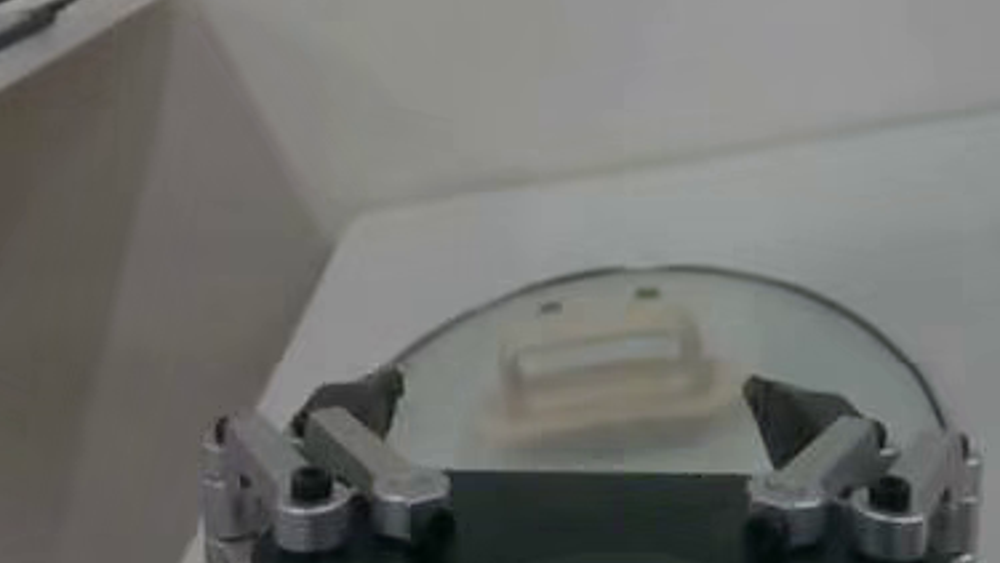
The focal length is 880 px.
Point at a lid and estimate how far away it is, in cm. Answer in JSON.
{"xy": [582, 377], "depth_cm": 36.6}
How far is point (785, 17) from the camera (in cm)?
59.0
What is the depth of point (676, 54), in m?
0.604
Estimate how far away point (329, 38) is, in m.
0.605
